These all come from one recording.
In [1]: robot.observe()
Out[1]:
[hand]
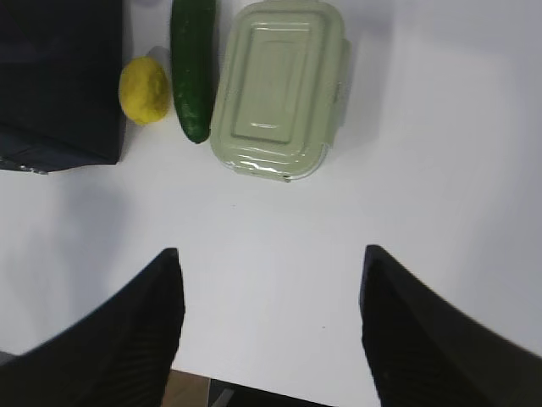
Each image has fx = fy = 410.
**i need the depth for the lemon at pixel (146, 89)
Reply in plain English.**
From the viewpoint of this photo, the lemon at pixel (146, 89) is 0.411 m away.

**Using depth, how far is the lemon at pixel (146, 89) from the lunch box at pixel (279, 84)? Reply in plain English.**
The direct distance between the lemon at pixel (146, 89) and the lunch box at pixel (279, 84) works out to 0.153 m.

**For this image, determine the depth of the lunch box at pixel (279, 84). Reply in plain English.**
The lunch box at pixel (279, 84) is at a depth of 0.332 m.

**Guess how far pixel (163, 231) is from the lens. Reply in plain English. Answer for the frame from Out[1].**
Along the camera's viewing axis, pixel (163, 231) is 0.433 m out.

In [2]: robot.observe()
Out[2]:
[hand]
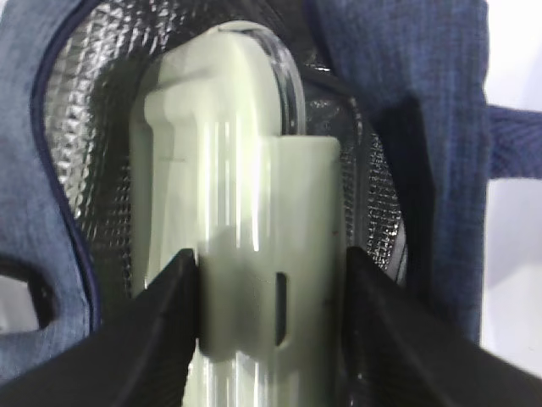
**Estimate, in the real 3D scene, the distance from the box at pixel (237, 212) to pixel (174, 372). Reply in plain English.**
The direct distance between the box at pixel (237, 212) and pixel (174, 372) works out to 0.036 m.

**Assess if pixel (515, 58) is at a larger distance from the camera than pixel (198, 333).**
Yep

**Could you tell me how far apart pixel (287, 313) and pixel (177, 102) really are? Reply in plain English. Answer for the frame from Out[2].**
As the crow flies, pixel (287, 313) to pixel (177, 102) is 0.061 m.

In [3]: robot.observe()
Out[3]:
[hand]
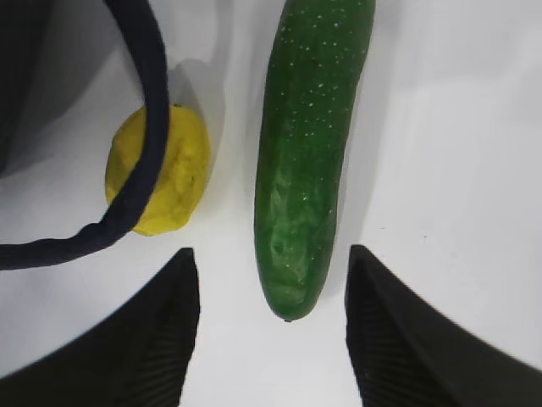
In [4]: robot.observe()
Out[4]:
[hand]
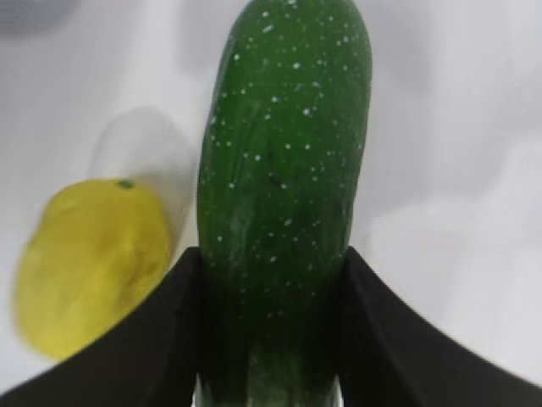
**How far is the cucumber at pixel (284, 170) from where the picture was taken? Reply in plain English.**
The distance from the camera to the cucumber at pixel (284, 170) comes out to 0.088 m.

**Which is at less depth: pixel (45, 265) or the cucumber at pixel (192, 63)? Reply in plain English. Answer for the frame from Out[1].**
Of pixel (45, 265) and the cucumber at pixel (192, 63), the camera is closer to the cucumber at pixel (192, 63).

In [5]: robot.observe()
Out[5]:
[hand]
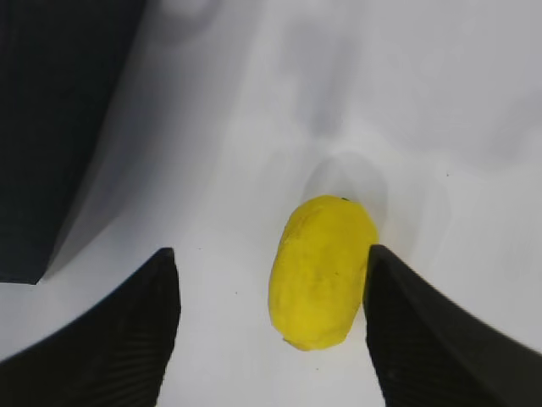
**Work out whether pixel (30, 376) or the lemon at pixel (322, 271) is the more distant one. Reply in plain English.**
Of pixel (30, 376) and the lemon at pixel (322, 271), the one with the larger depth is the lemon at pixel (322, 271).

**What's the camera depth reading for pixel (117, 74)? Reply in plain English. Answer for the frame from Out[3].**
The estimated depth of pixel (117, 74) from the camera is 0.263 m.

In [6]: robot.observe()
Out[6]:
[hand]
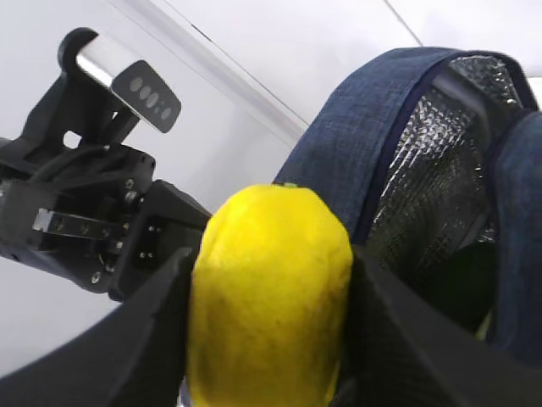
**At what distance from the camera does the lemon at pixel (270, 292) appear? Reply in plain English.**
The lemon at pixel (270, 292) is at a depth of 0.095 m.

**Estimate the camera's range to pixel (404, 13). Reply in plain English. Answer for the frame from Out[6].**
Pixel (404, 13) lies at roughly 0.428 m from the camera.

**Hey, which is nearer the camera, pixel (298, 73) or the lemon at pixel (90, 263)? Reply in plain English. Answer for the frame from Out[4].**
When pixel (298, 73) and the lemon at pixel (90, 263) are compared by distance to the camera, the closer is pixel (298, 73).

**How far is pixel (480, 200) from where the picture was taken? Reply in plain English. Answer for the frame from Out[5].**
Pixel (480, 200) has a depth from the camera of 0.193 m.

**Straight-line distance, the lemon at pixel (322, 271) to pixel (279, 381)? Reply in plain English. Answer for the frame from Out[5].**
The vector from the lemon at pixel (322, 271) to pixel (279, 381) has a length of 0.082 m.

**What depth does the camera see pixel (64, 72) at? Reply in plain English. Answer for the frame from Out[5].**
The image puts pixel (64, 72) at a depth of 0.217 m.

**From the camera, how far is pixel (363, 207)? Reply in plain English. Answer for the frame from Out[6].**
The depth at pixel (363, 207) is 0.164 m.

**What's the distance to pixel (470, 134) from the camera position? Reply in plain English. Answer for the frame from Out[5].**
The range from the camera to pixel (470, 134) is 0.198 m.

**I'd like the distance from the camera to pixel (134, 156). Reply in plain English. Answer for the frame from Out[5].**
Relative to the camera, pixel (134, 156) sits at a depth of 0.267 m.

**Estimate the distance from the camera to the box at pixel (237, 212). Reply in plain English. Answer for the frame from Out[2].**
The camera sees the box at pixel (237, 212) at a depth of 0.093 m.

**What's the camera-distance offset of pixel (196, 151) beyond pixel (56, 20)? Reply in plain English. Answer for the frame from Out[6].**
Relative to the camera, pixel (196, 151) is deeper than pixel (56, 20) by 0.173 m.

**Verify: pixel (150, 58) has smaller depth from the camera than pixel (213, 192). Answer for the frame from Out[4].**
Nope

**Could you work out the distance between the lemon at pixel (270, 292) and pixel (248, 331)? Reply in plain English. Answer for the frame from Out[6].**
The distance separating the lemon at pixel (270, 292) and pixel (248, 331) is roughly 0.010 m.

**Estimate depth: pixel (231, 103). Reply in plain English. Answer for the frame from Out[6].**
The estimated depth of pixel (231, 103) from the camera is 0.896 m.

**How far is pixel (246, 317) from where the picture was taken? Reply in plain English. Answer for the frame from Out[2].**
The camera is separated from pixel (246, 317) by 0.095 m.

